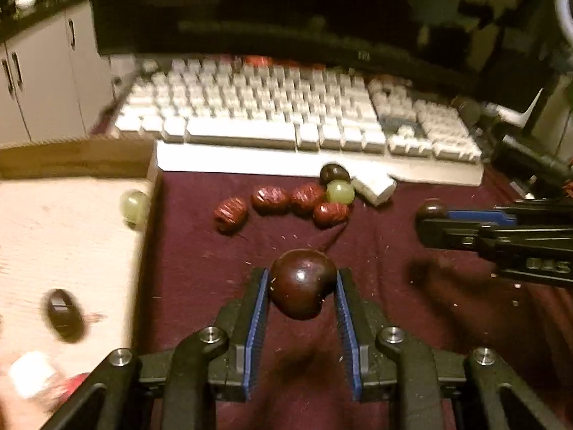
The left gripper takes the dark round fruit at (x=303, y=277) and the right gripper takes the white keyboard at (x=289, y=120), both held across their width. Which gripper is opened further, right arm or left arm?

right arm

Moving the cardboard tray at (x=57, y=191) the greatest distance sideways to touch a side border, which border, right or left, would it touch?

right

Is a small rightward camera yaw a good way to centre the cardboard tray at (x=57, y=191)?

no

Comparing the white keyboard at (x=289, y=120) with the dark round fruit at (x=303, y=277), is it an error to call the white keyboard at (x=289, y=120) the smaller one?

yes

